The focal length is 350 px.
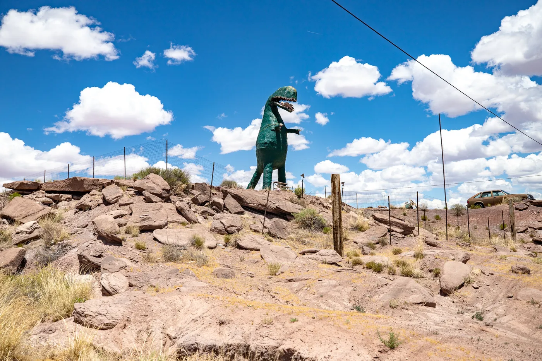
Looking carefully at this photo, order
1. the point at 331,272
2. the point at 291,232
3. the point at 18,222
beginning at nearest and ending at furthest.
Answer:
the point at 331,272 < the point at 18,222 < the point at 291,232

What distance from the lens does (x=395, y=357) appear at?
443 cm

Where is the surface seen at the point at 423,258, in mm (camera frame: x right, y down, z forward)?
(5042, 2569, 11609)

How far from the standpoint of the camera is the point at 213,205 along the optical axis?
58.0ft

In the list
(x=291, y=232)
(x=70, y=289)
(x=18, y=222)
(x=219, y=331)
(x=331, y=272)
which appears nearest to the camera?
(x=219, y=331)

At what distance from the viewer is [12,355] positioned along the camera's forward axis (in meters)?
4.88

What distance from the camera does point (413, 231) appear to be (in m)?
18.7

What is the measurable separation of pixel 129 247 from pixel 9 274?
312cm

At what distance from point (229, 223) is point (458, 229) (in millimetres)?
16022

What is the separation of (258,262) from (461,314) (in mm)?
5933

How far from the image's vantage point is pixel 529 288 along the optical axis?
854 centimetres

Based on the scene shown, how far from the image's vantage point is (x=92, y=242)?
11195mm

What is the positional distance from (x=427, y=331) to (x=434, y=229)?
64.0 ft

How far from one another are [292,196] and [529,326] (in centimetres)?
1461

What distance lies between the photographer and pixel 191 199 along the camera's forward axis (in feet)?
58.1

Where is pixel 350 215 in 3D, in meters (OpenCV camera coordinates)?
(4.69, 2.05, 20.64)

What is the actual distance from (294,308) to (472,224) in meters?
23.1

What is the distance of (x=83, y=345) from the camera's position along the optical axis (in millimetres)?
5105

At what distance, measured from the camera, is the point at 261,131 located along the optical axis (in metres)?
20.8

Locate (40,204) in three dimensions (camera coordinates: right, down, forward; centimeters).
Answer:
(-958, 98, 1459)

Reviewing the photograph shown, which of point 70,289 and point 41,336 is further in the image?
point 70,289

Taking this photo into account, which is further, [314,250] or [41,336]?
[314,250]

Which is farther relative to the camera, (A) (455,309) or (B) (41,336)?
(A) (455,309)
